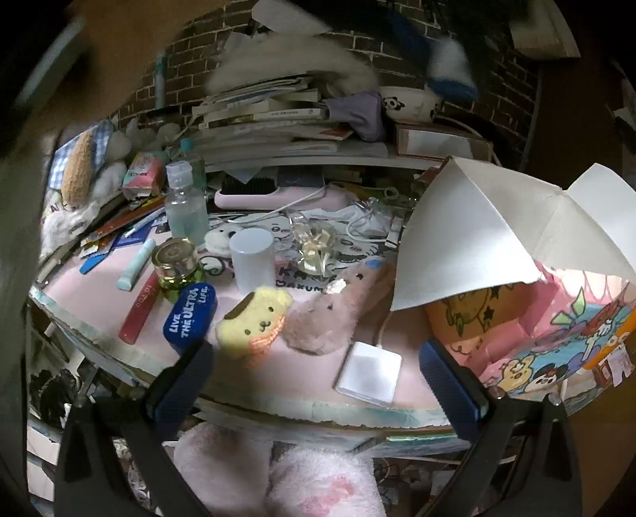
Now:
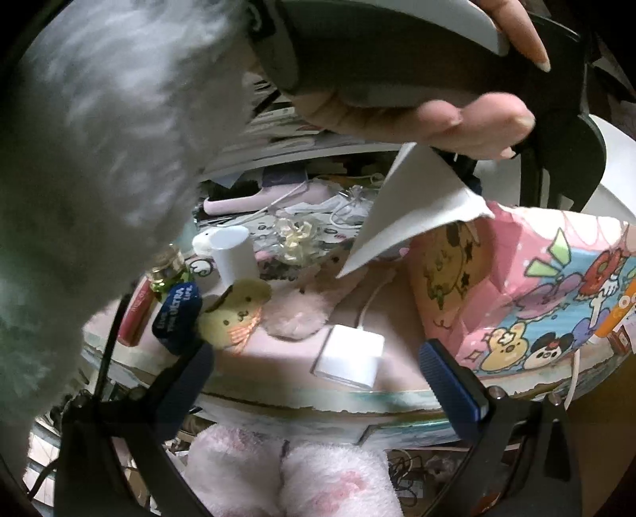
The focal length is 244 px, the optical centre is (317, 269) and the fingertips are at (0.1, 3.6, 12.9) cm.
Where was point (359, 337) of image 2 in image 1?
[378, 355]
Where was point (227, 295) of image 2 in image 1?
[249, 303]
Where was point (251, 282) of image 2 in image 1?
[273, 291]
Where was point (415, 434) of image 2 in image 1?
[414, 446]
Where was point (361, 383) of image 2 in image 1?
[380, 400]
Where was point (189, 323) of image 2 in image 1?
[204, 328]
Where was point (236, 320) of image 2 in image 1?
[258, 330]
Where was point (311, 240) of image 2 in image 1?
[328, 249]
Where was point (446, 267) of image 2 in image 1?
[468, 298]
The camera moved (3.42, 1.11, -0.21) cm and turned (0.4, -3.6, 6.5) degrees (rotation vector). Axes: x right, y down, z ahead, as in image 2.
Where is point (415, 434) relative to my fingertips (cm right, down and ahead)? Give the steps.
Same point in image 1: (414, 446)
Lens distortion: too large to triangulate
Estimated depth ≈ 16.7 cm
Right of the camera ≈ 8.6 cm
Down from the camera ≈ 14.6 cm
Offset = (right, down, depth) - fingertips = (8.6, 14.6, 16.7) - (0.1, 3.6, 12.9) = (8.5, 11.0, 3.8) cm
Is that point where the fingertips would close? no
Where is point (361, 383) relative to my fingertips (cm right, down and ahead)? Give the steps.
Same point in image 1: (380, 400)
Lens distortion: too large to triangulate
Estimated depth ≈ 14.6 cm
Right of the camera ≈ 2.9 cm
Down from the camera ≈ 7.5 cm
Offset = (right, down, depth) - fingertips = (2.9, 7.5, 14.6) - (0.1, 3.6, 12.9) = (2.8, 3.9, 1.7) cm
Is that point where the fingertips would close? no
